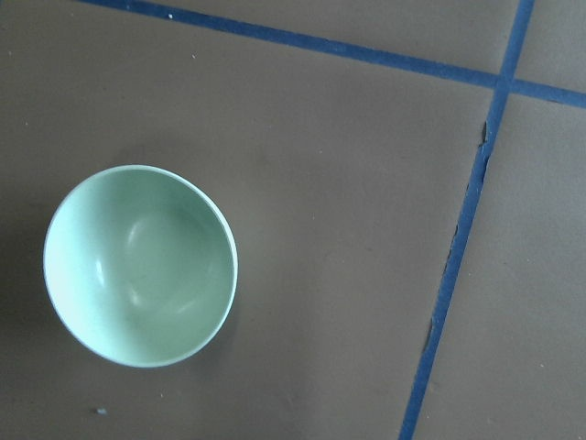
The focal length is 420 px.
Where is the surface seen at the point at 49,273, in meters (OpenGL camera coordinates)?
(-0.166, -0.037, -0.287)

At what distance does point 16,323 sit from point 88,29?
246 millimetres

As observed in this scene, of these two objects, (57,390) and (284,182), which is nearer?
(284,182)

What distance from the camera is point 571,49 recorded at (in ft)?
0.960

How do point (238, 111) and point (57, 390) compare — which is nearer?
point (238, 111)

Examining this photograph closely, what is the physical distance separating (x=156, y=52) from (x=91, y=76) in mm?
56

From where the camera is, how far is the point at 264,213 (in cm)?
32.4

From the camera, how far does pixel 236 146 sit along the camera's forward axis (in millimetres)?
323

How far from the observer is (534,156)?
0.300 metres

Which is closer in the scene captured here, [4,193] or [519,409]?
[519,409]

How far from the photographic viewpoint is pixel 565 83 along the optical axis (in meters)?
0.295

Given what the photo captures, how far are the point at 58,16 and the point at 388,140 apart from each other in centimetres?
27.4

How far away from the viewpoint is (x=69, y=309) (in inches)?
11.45

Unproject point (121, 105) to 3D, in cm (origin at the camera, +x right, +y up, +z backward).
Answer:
(-13.5, 8.8, -33.0)

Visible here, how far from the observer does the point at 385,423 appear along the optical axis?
12.83 inches

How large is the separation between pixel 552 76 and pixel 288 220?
8.36 inches

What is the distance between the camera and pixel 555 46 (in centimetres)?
29.4

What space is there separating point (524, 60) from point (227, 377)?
1.057 ft

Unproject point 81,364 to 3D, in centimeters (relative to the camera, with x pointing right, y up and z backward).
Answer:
(-17.6, -12.0, -34.9)

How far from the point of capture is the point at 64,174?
339mm
